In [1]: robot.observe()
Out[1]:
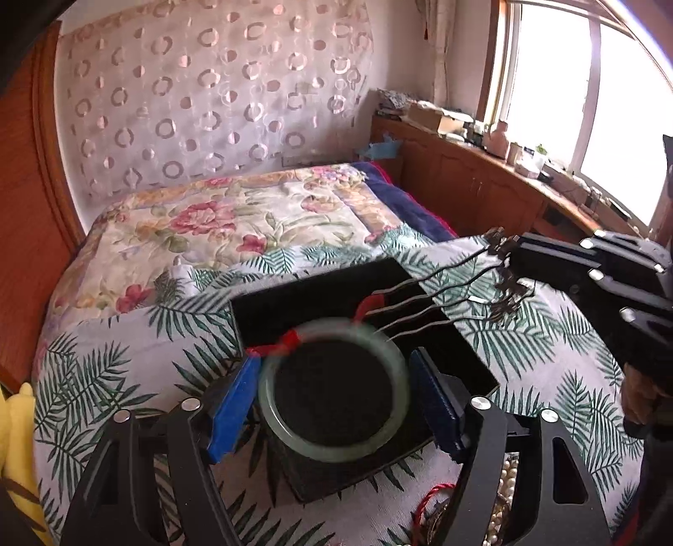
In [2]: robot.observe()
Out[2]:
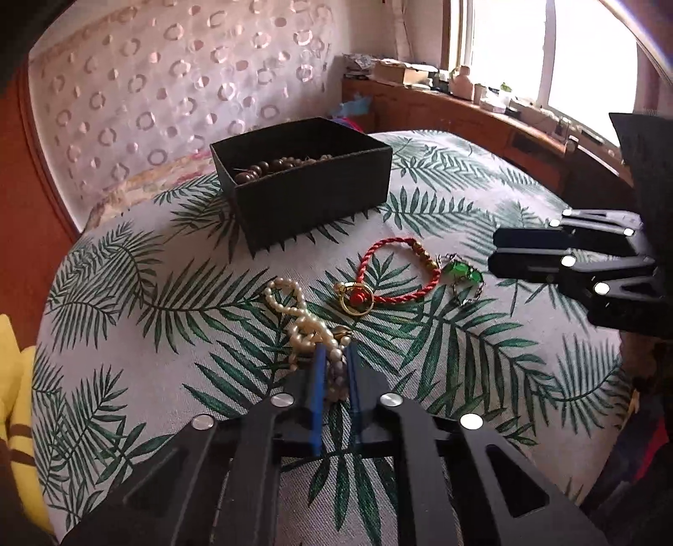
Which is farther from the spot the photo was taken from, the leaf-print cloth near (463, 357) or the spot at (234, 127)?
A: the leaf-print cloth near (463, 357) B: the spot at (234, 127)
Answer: B
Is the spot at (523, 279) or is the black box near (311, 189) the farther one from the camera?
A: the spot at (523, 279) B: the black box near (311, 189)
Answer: B
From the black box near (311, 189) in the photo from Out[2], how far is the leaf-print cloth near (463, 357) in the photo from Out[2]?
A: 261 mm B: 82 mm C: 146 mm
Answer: C
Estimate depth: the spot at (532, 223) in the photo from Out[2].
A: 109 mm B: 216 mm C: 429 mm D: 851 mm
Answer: B
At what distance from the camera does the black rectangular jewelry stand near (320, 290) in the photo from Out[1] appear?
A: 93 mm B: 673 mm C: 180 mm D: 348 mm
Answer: C
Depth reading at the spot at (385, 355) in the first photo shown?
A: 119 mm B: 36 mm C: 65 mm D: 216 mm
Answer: A
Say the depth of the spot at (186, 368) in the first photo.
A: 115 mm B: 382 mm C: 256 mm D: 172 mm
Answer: D
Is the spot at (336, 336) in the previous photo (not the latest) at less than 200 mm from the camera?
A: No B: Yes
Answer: B
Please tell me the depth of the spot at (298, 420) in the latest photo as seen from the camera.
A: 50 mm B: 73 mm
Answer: B
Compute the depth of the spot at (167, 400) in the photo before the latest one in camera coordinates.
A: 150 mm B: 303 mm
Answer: A
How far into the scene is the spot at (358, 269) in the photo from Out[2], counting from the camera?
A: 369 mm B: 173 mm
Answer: B
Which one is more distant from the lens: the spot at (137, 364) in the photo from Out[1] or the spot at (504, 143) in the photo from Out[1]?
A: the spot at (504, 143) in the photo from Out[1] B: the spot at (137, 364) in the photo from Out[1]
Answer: A
